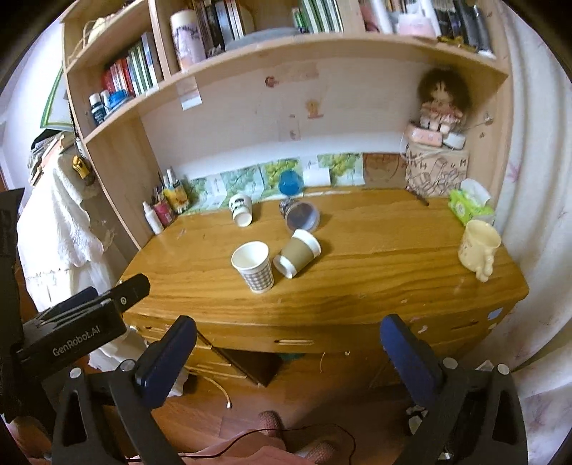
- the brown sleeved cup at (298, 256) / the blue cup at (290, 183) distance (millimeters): 345
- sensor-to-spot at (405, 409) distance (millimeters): 694
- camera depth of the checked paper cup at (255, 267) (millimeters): 375
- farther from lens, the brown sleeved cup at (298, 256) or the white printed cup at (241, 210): white printed cup
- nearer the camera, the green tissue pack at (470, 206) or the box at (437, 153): green tissue pack
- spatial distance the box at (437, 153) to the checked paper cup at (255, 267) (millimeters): 579
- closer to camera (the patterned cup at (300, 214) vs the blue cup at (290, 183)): patterned cup
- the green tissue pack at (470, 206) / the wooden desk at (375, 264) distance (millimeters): 313
